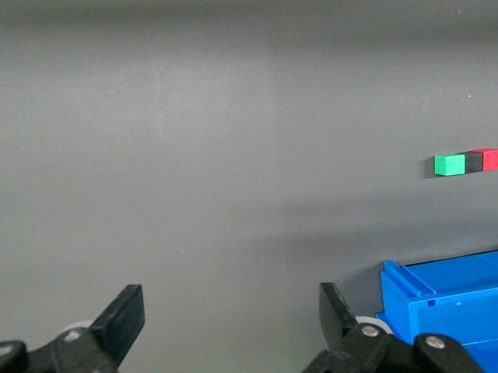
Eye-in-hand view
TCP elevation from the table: 422 mm
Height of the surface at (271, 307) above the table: 0 mm
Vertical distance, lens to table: 574 mm
